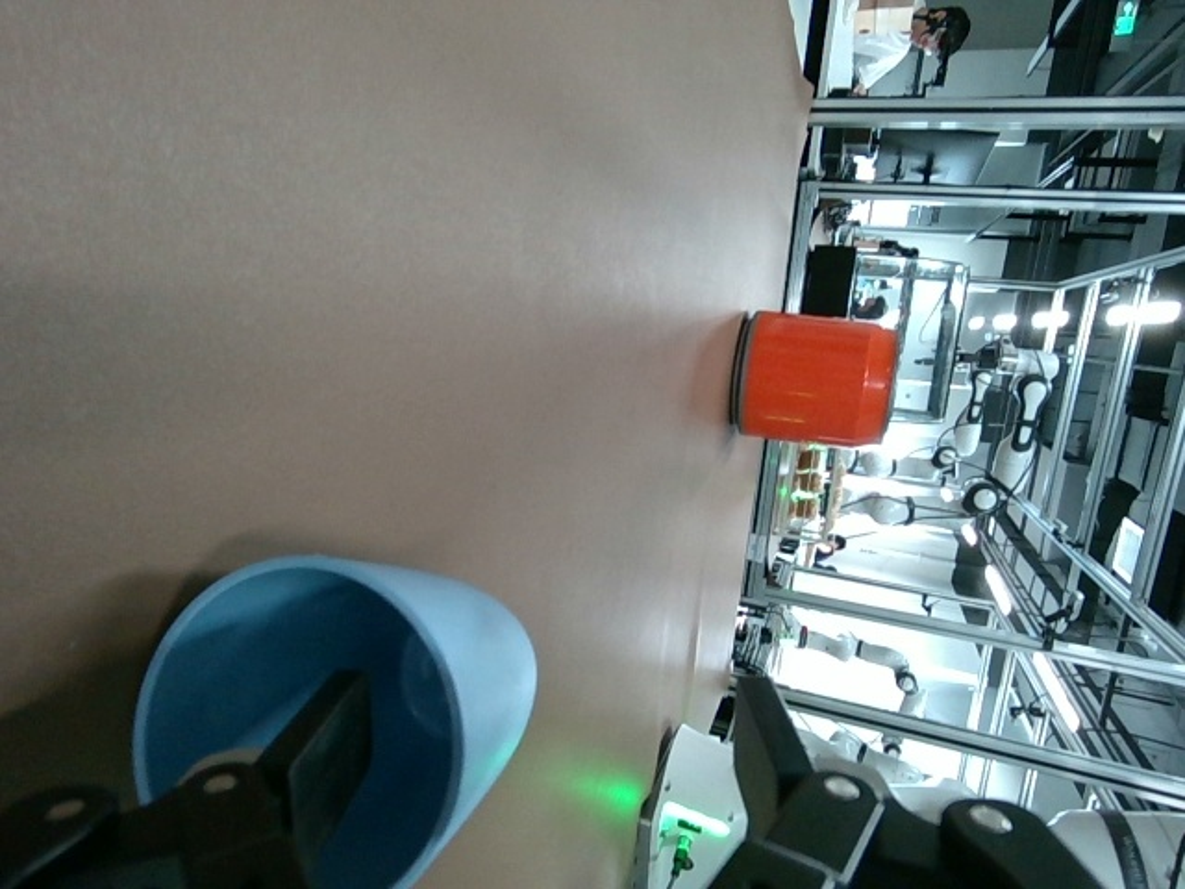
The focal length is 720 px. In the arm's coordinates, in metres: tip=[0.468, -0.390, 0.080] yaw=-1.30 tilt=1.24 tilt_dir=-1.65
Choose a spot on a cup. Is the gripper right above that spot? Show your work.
Cup: pixel (447, 647)
Spot straight below the gripper: (493, 708)
Gap right in the picture: about -0.009 m
Gap up in the picture: about 0.023 m
Picture right, in the arm's axes = (cos(yaw), sin(yaw)) = (cos(-1.30), sin(-1.30)) = (0.267, -0.964)
Picture up, in the arm's axes = (-sin(yaw), cos(yaw)) = (0.964, 0.267)
Move = gap right * picture right + gap up * picture up = -0.009 * (0.267, -0.964) + 0.023 * (0.964, 0.267) = (0.020, 0.015) m
New position = tip + move = (0.468, -0.390) + (0.020, 0.015) = (0.488, -0.375) m
Length of the move = sqrt(0.020^2 + 0.015^2) = 0.025 m
Lined up (within 0.02 m)? 0.025 >= 0.02, so no
